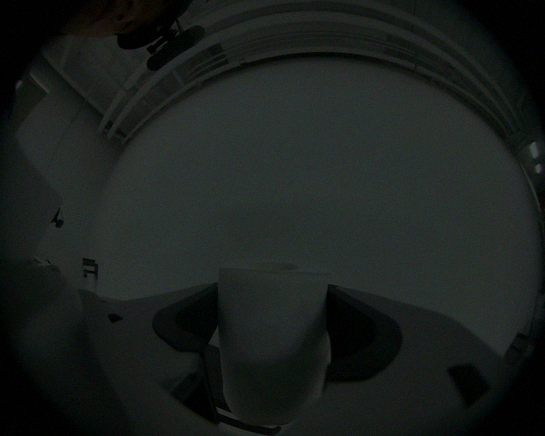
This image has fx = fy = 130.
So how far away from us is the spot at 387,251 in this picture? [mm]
About 166 mm.
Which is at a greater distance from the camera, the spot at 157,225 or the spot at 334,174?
The spot at 157,225.
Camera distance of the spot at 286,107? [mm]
About 308 mm.
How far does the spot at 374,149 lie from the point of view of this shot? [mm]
About 226 mm.
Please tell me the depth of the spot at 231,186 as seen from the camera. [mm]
About 261 mm.
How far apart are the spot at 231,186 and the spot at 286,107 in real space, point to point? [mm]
About 292 mm.
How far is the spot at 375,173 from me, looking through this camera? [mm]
About 209 mm.
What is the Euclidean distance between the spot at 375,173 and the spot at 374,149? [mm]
About 72 mm.
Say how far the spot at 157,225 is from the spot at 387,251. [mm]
About 512 mm.
